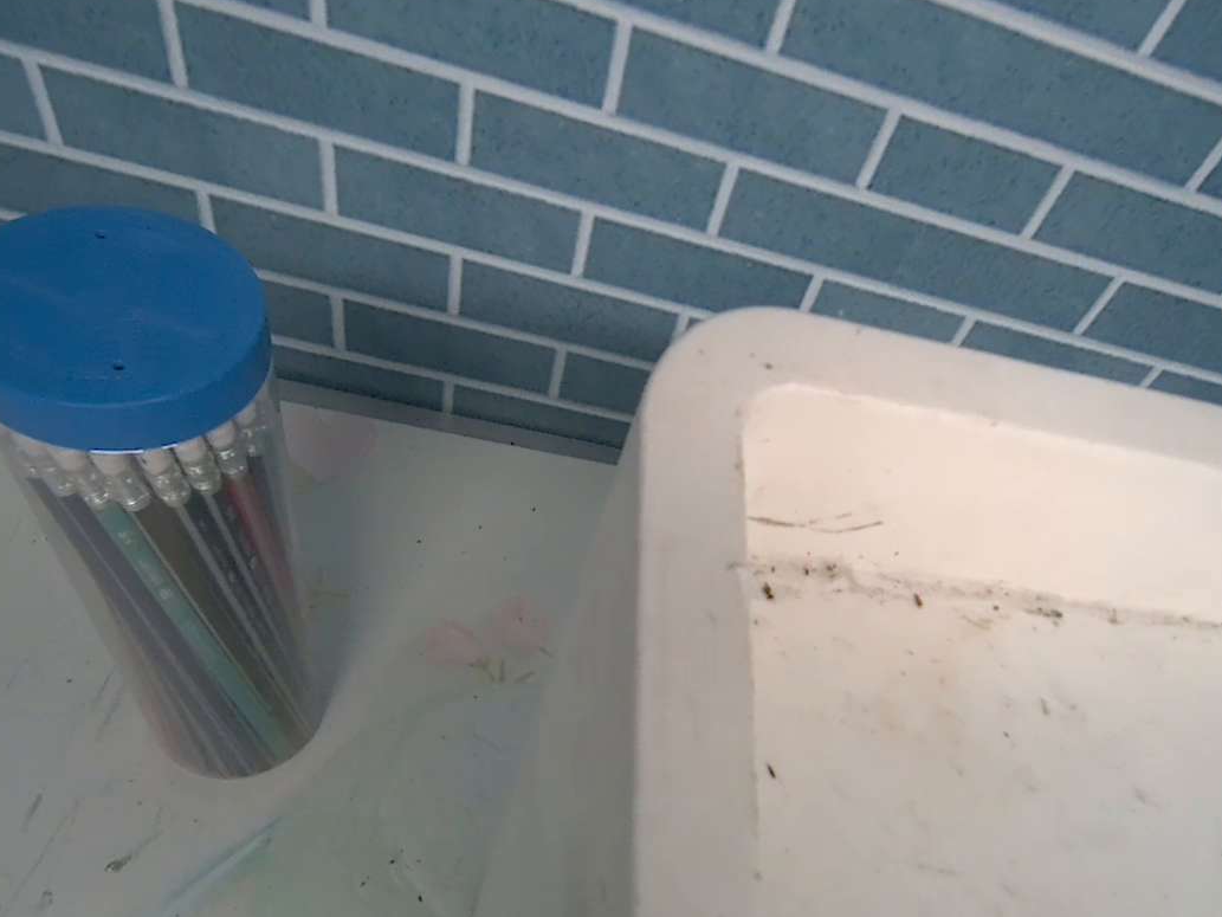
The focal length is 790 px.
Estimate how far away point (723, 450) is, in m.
0.105
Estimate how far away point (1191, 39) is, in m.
0.328
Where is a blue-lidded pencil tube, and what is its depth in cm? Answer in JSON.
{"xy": [95, 308], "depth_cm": 19.0}
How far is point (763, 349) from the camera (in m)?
0.115
